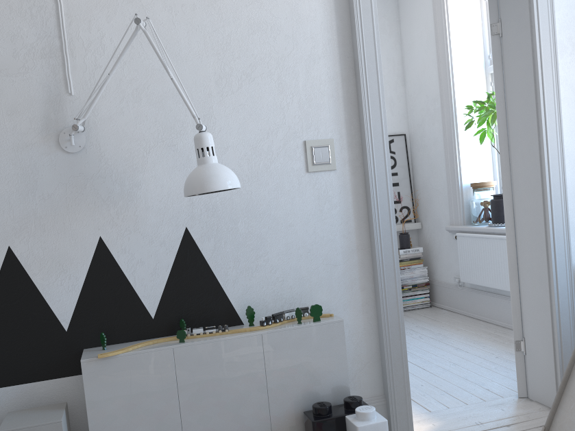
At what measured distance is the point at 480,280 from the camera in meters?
4.64

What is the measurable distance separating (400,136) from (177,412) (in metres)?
4.04

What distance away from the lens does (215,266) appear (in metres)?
2.38

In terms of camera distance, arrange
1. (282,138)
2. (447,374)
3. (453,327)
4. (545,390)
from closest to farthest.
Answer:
1. (282,138)
2. (545,390)
3. (447,374)
4. (453,327)

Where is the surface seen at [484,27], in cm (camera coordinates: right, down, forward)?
(158, -151, 493)

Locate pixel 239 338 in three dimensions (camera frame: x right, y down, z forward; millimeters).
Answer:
(-177, 453, 2231)

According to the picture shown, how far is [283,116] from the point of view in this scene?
8.04 feet

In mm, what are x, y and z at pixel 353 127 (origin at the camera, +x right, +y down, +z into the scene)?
(276, -363, 2531)

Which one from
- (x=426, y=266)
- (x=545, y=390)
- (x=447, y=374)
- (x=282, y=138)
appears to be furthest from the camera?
(x=426, y=266)

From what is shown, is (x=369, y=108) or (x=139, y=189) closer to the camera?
(x=139, y=189)

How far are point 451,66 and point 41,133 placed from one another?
3588 millimetres

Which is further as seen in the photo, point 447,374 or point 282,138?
point 447,374

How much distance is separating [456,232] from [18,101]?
371 cm

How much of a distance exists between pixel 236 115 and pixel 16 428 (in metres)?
1.36

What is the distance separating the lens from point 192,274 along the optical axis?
2.36m

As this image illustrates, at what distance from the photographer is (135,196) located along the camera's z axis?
90.6 inches

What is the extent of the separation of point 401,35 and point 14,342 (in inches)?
178

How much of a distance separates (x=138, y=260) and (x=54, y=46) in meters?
0.83

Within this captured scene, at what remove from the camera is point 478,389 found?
126 inches

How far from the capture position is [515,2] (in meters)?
2.80

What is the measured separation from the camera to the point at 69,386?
2241 millimetres

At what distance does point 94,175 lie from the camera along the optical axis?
226 centimetres

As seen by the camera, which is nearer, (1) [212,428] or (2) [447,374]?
(1) [212,428]
